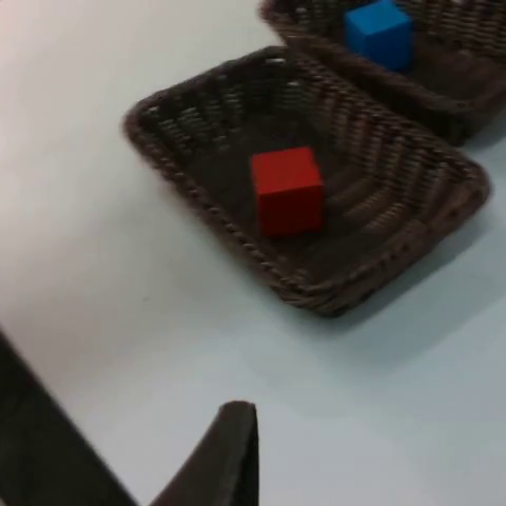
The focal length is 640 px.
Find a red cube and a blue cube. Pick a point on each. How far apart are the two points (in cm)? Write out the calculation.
Red cube: at (287, 188), depth ≈ 49.6 cm
Blue cube: at (378, 31), depth ≈ 63.2 cm
Offset across the image ≈ 19.3 cm
Depth offset = 63.2 − 49.6 = 13.6 cm
Total distance = √(offset across the image² + depth offset²) = √(19.3² + 13.6²) = 23.6 cm
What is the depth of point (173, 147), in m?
0.601
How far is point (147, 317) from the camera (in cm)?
49.6
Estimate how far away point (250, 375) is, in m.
0.456
